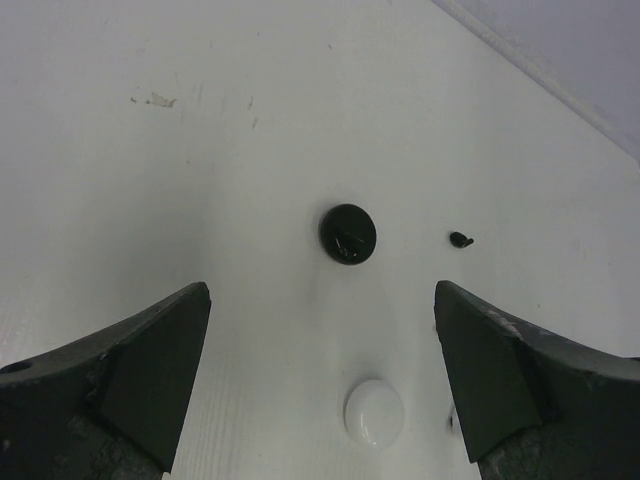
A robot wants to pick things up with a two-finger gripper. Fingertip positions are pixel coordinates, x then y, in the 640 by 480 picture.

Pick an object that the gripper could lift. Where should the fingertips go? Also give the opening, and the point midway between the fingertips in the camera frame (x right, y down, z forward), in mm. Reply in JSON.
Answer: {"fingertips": [[330, 195], [358, 277]], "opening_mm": 70, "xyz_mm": [15, -2, 317]}

